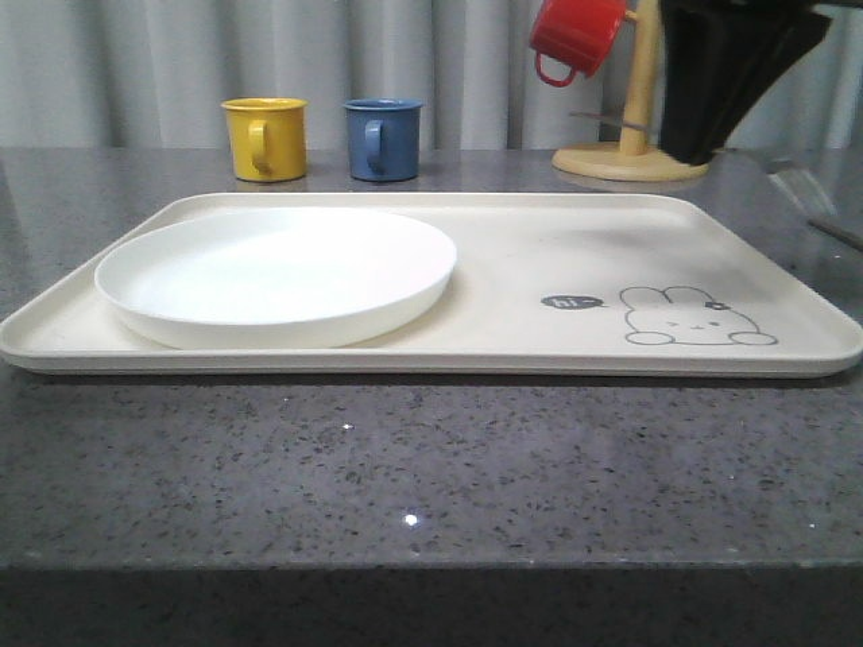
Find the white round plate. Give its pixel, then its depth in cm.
(162, 276), 37.8 cm
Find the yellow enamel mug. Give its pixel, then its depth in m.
(267, 135), 0.588 m
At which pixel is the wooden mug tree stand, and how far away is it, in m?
(634, 157), 0.665 m
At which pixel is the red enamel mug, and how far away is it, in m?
(577, 35), 0.608 m
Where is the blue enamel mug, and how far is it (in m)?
(383, 134), 0.593 m
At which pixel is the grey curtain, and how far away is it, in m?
(77, 76), 0.748 m
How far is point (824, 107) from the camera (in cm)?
79.9
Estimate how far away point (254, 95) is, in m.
0.822
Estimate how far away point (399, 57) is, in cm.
73.2
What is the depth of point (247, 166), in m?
0.605
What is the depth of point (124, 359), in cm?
26.8
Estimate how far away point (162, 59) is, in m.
0.735
